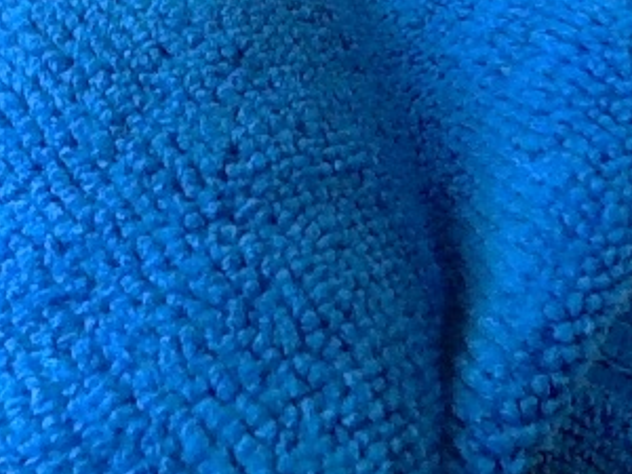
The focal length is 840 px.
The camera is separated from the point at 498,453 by 6.8 cm.
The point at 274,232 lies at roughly 6.7 cm from the camera.
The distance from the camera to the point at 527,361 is 7.0 cm.
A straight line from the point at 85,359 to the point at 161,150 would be 1.8 cm long.
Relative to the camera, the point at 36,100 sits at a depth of 6.8 cm.
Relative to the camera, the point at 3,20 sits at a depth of 7.1 cm.
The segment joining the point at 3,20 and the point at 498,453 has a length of 5.5 cm.
